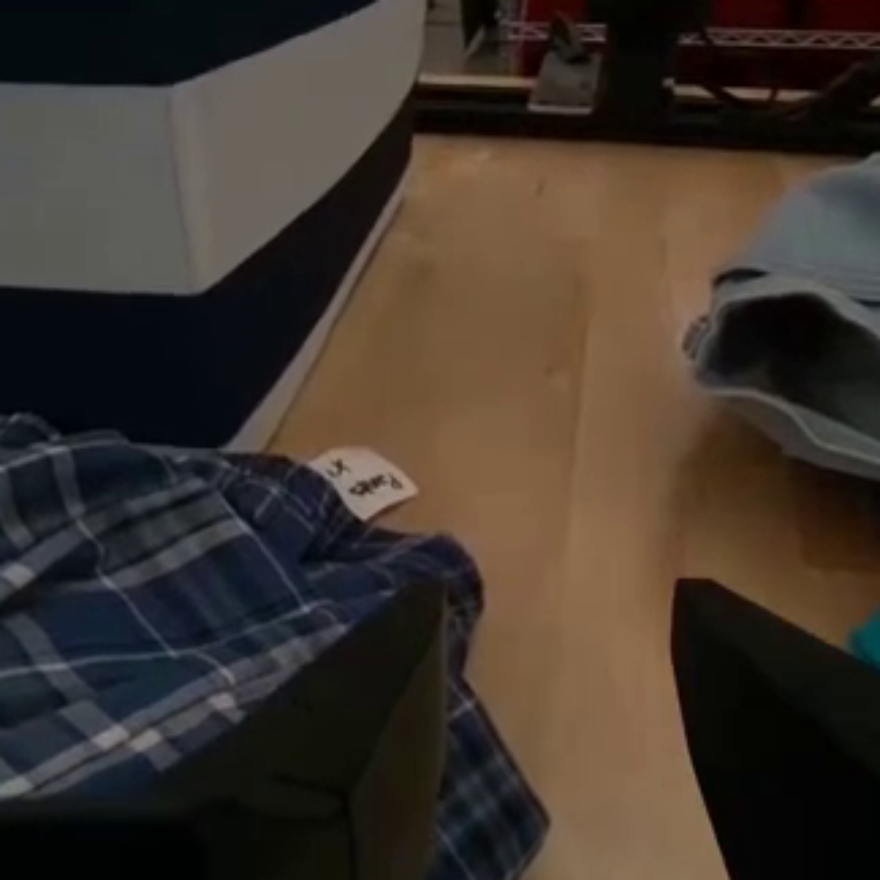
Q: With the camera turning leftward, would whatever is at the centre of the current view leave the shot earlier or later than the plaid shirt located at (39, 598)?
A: Earlier.
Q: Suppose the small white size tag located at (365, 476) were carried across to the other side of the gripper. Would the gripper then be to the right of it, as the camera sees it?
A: No.
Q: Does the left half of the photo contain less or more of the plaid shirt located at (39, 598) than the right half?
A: More.
